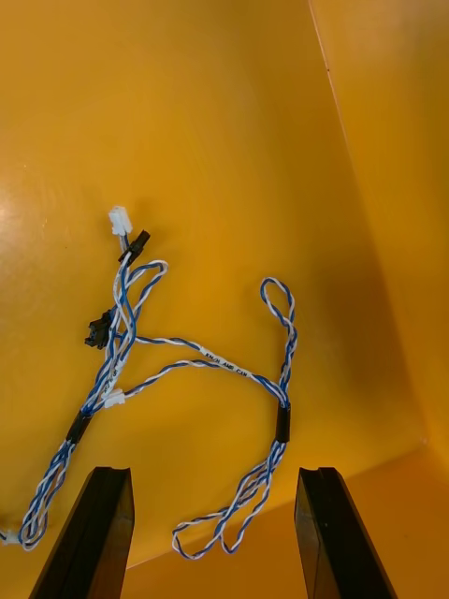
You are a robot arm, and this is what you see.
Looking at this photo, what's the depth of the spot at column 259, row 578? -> 161 mm
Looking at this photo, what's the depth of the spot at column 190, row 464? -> 167 mm
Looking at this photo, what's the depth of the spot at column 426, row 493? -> 165 mm
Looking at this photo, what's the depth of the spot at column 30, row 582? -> 182 mm
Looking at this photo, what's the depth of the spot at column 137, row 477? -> 166 mm
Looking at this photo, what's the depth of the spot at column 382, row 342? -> 158 mm
